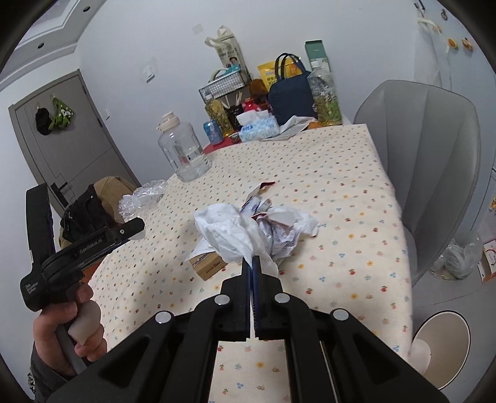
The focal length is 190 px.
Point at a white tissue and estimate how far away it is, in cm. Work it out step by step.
Position in the image: (235, 235)
Edges: (221, 256), (257, 225)
Size in pixels = √((257 − 221)² + (256 − 225)²) = 48 px
Real size ≈ 3.5 cm
Distance from the camera = focal length × real size ÷ size in pixels = 190 × 3.5 ÷ 48 = 13.9 cm
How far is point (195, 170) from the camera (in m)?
0.567
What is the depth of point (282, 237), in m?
0.216
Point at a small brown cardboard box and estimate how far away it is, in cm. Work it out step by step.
Position in the image: (205, 265)
Edges: (201, 254), (215, 273)
Size in pixels = √((215 − 201)² + (273 − 254)²) = 24 px
Real size ≈ 3.4 cm
Distance from the camera = focal length × real size ÷ size in pixels = 190 × 3.4 ÷ 24 = 26.9 cm
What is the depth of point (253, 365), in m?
0.152
